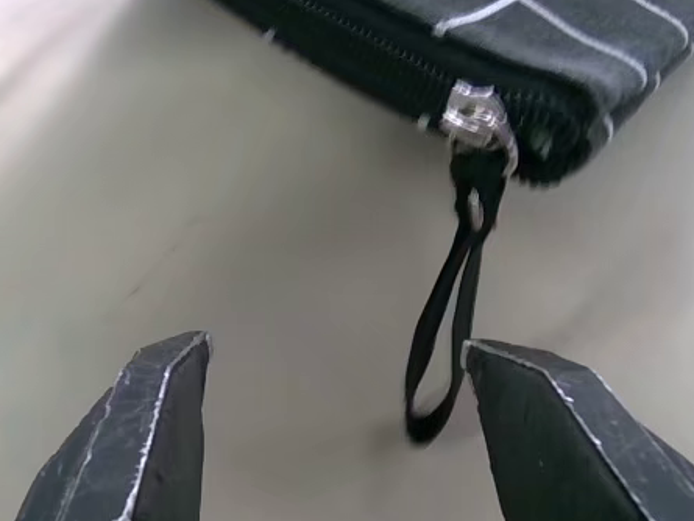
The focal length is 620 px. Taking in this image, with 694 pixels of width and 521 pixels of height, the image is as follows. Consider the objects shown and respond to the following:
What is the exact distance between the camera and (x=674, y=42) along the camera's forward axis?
163mm

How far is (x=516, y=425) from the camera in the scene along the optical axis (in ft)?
0.273

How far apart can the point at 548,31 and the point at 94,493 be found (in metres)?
0.129

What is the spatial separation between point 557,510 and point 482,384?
0.027m

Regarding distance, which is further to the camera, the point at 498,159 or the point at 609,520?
the point at 498,159

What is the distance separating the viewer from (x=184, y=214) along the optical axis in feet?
0.621

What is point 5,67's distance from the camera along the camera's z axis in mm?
240

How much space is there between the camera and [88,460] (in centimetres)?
6.0

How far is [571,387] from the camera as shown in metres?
0.075

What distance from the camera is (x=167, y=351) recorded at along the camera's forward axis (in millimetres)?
80

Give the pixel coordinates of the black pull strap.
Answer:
[443, 322]

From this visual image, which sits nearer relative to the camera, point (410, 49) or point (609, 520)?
point (609, 520)

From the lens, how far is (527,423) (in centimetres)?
8.0

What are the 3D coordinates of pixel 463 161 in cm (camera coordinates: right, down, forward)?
(2.4, -2.0, 13.1)

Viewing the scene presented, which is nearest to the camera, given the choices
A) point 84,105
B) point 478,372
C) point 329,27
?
point 478,372

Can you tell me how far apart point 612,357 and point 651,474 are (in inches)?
3.69

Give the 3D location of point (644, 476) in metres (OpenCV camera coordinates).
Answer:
(0.030, 0.022, 0.063)
